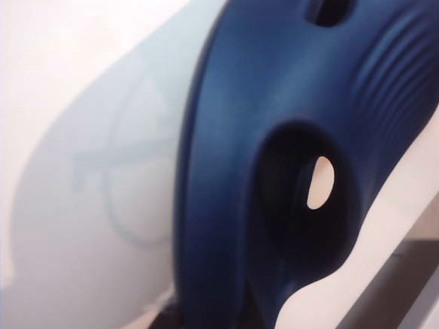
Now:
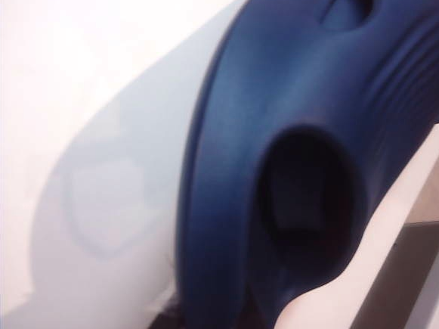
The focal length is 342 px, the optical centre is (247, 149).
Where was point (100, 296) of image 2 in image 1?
[156, 219]
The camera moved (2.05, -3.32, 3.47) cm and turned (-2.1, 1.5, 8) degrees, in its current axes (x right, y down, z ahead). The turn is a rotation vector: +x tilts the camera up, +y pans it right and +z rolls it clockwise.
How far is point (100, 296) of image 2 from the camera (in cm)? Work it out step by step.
In image 1: (156, 219)
Lens distortion: small
With the camera's turn undone = (156, 219) rotated by (2.1, -1.5, -8) degrees = (157, 219)
Parallax in y = 219 − 296 = -77 px
Pixels from centre = 219 − 149 = 70 px
Depth = (focal length × move down − pixels from centre × move ahead) ÷ parallax = (342 × (-3.32) − 70 × 3.47) ÷ (-77) = (-1135.44 − 242.9) ÷ (-77) = -1378.34 ÷ (-77) = 17.9 cm
